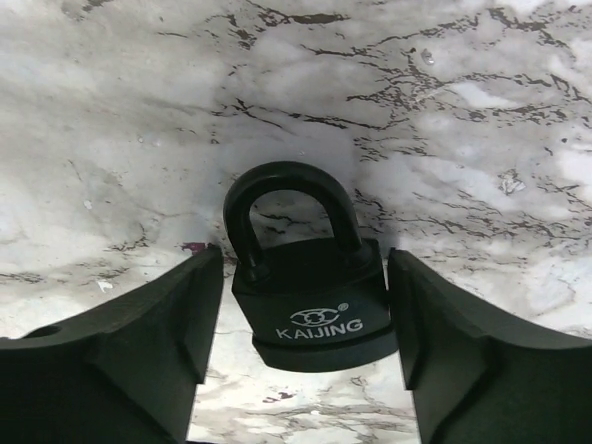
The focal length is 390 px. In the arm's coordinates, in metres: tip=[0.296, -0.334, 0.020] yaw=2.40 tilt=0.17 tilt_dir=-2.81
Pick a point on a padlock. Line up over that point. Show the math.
Padlock: at (312, 294)
Going straight down, the gripper lands at: (305, 258)
Error right in the picture ≈ 0.001 m
Error up in the picture ≈ 0.008 m, after correcting for the viewing angle (in raw pixels, the point is below the landing spot)
Picture right, in the arm's axes = (cos(yaw), sin(yaw)) = (cos(2.40), sin(2.40)) = (-0.737, 0.675)
Picture up, in the arm's axes = (-sin(yaw), cos(yaw)) = (-0.675, -0.737)
Move = error right × picture right + error up × picture up = 0.001 × (-0.737, 0.675) + 0.008 × (-0.675, -0.737) = (-0.006, -0.005) m
Goal = tip + move = (0.296, -0.334) + (-0.006, -0.005) = (0.290, -0.339) m
Distance to move = √((-0.006)² + (-0.005)²) = 0.008 m
Lined up before the move (within 0.02 m)? 0.008 < 0.02, so yes
